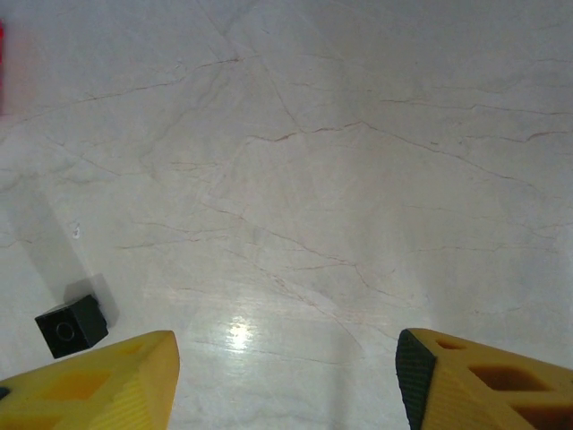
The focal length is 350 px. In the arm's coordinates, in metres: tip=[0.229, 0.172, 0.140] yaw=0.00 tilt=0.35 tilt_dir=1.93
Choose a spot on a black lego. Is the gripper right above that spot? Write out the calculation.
Black lego: pixel (72, 323)
Where the gripper would land: (313, 245)
Gap right in the picture: about -0.157 m
Gap up in the picture: about -0.051 m
Picture right, in the arm's axes = (cos(yaw), sin(yaw)) = (cos(0.00), sin(0.00)) = (1.000, 0.000)
Picture up, in the arm's axes = (-sin(yaw), cos(yaw)) = (0.000, 1.000)
Move = gap right * picture right + gap up * picture up = -0.157 * (1.000, 0.000) + (-0.051) * (0.000, 1.000) = (-0.157, -0.051) m
Goal = tip + move = (0.229, 0.172) + (-0.157, -0.051) = (0.072, 0.121) m
Length of the move = sqrt((-0.157)^2 + (-0.051)^2) = 0.165 m
Lined up (within 0.02 m)? 0.165 >= 0.02, so no
